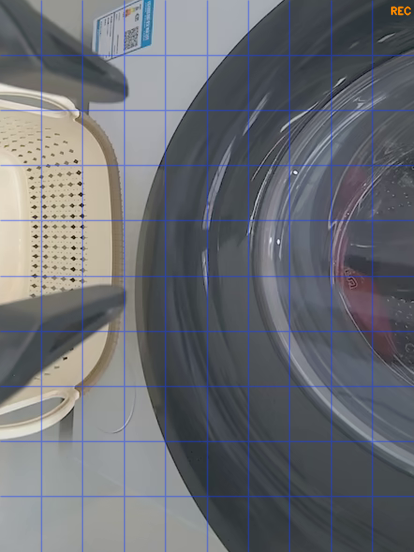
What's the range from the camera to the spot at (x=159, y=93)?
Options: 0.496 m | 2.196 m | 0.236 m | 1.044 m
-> 0.496 m
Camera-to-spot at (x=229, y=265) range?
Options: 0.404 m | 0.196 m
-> 0.404 m
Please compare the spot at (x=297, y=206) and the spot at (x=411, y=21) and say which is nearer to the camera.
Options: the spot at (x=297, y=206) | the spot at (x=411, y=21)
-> the spot at (x=411, y=21)
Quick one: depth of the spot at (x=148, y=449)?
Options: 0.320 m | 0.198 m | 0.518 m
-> 0.518 m
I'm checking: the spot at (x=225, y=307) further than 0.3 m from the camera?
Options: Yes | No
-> Yes
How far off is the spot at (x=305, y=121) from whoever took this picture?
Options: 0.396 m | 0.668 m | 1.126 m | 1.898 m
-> 0.396 m
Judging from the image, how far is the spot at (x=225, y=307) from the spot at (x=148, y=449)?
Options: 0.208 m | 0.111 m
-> 0.208 m
